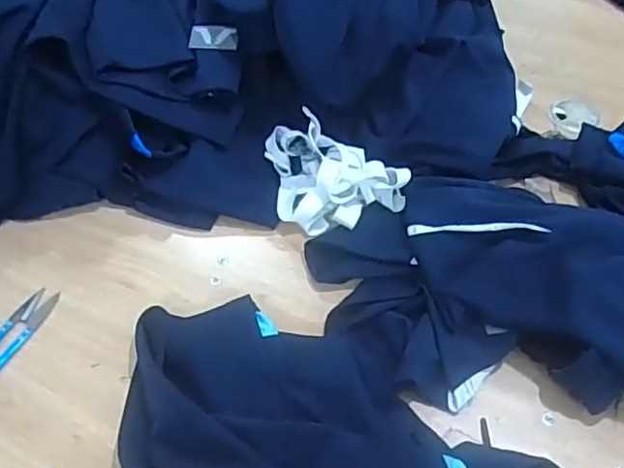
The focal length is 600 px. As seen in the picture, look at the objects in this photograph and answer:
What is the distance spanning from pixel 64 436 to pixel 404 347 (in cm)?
28.8

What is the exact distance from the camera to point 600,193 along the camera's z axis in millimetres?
632

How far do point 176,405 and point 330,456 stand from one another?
0.129 metres

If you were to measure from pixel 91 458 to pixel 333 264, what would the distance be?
268 millimetres

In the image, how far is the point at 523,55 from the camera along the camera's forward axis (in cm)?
82.2

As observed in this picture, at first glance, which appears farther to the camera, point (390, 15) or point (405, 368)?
point (390, 15)

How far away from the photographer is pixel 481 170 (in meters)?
0.627

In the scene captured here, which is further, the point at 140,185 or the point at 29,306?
the point at 140,185

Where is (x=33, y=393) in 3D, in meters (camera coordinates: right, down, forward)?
(-0.235, 0.135, 0.516)

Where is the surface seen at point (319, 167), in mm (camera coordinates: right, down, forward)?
(8, -69, 615)

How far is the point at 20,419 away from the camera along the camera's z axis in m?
0.501

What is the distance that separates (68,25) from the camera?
600 millimetres

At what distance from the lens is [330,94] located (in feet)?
1.979

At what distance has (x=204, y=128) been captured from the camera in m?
0.634

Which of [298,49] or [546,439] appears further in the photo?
[298,49]

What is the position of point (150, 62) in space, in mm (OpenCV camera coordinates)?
(-169, -180, 629)

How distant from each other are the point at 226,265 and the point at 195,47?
23.7cm

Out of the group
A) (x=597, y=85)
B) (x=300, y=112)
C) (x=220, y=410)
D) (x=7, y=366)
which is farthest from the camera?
(x=597, y=85)

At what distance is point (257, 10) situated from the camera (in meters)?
0.582

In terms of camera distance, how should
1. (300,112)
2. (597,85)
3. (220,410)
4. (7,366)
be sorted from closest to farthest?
(220,410) → (7,366) → (300,112) → (597,85)

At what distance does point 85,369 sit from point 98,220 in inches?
6.63

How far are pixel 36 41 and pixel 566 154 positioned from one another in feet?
1.823

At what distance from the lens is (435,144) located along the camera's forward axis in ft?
2.100
